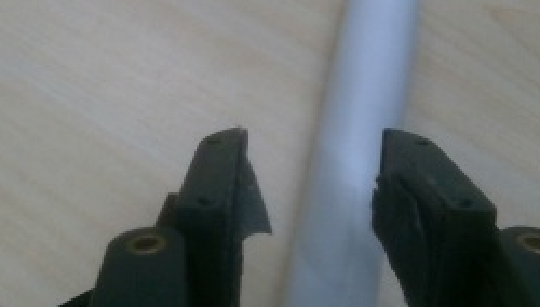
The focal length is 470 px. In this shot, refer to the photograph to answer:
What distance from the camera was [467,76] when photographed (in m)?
0.172

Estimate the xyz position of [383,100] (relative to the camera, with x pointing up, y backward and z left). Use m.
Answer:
(0.017, -0.151, -0.037)

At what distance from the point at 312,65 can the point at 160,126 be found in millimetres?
58

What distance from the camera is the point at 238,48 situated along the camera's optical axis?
169 mm

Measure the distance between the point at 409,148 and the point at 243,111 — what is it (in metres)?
0.082

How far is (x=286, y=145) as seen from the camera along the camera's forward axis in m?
0.160

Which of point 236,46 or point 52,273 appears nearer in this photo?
point 52,273

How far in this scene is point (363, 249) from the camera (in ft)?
0.447

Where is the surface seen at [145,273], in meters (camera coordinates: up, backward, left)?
(-0.016, -0.063, 0.016)

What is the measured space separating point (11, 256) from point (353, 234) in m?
0.104

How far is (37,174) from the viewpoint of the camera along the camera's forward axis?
152 millimetres

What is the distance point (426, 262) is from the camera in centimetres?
7.8

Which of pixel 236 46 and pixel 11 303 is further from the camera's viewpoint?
pixel 236 46

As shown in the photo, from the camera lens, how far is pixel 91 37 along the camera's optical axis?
0.167 m

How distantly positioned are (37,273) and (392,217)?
0.362ft

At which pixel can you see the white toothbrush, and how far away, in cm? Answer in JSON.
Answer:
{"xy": [368, 91], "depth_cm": 15.1}

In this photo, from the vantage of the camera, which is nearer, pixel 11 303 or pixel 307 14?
pixel 11 303

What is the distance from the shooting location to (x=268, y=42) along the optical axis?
0.171 m
